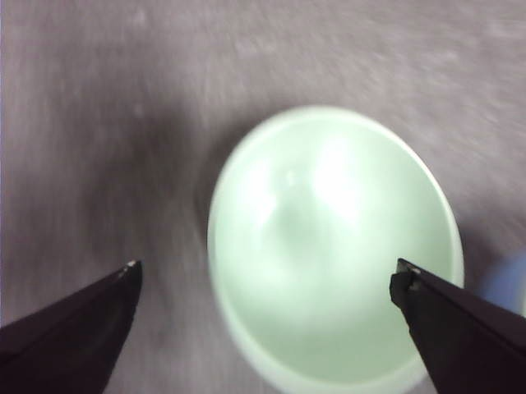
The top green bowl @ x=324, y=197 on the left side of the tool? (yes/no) no
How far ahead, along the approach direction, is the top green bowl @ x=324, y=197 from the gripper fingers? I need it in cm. 12 cm
